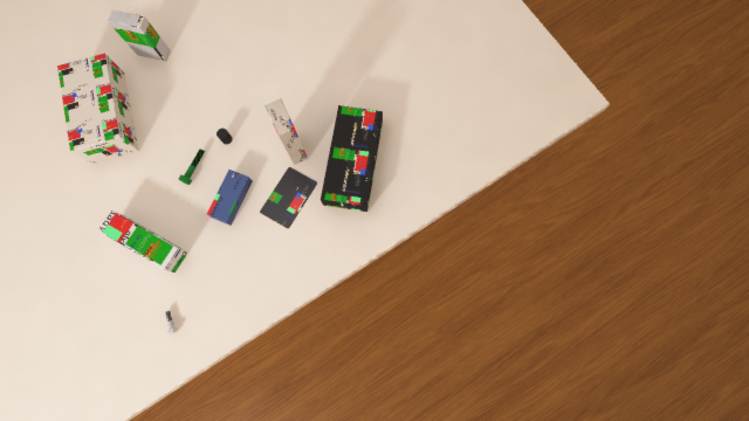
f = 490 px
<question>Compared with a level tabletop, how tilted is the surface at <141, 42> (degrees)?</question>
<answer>90 degrees</answer>
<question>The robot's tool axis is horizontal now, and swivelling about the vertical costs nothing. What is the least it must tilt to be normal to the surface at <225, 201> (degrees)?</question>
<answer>90 degrees</answer>
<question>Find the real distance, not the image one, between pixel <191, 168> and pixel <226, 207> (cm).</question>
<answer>9.0 cm</answer>
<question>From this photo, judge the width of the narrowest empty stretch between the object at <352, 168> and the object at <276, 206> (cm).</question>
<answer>1.5 cm</answer>
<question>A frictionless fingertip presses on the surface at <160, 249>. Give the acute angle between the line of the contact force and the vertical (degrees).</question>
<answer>0 degrees</answer>
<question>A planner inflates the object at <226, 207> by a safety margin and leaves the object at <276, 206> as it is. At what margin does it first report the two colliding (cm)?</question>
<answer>3.1 cm</answer>
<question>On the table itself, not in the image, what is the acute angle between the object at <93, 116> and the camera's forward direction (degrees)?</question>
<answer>13 degrees</answer>
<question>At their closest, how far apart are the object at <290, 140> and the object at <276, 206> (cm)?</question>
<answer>0.6 cm</answer>
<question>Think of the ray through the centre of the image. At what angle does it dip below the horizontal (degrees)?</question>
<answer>76 degrees</answer>
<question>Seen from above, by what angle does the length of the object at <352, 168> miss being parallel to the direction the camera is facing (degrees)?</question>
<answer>13 degrees</answer>
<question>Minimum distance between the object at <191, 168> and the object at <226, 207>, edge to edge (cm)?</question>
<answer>5.2 cm</answer>
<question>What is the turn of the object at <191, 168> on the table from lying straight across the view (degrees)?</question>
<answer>65 degrees</answer>
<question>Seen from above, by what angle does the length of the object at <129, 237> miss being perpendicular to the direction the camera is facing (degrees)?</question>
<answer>29 degrees</answer>
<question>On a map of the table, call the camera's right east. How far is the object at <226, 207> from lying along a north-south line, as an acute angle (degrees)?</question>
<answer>26 degrees</answer>
